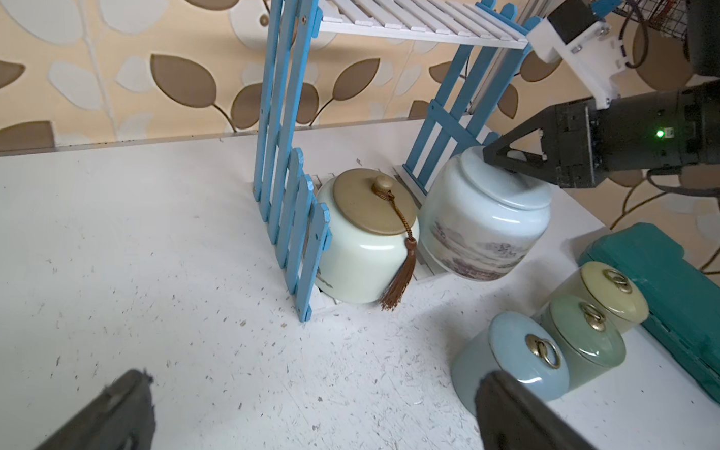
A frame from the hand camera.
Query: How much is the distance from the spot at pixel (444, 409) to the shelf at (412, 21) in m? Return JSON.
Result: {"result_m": 0.375}
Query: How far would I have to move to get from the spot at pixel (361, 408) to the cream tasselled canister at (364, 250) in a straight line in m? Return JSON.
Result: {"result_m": 0.149}
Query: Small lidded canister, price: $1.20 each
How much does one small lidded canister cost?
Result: One small lidded canister costs $1.20.
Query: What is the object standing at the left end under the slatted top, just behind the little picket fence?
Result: It is a pale lidded jar with a brown tassel hanging from its lid.
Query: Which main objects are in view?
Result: Robot arm, slatted rack, two large jars, three small canisters, teal object
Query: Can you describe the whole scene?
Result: A robot arm reaches in from the right and has its gripper at a white jar beside a blue and white slatted rack. Another large jar with a tassel sits under the rack, and three small canisters with ring handles stand at the lower right. The white surface is speckled with dark marks, and the wall behind has a leaf pattern.
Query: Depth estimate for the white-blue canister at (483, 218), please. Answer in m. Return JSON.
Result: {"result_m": 0.365}
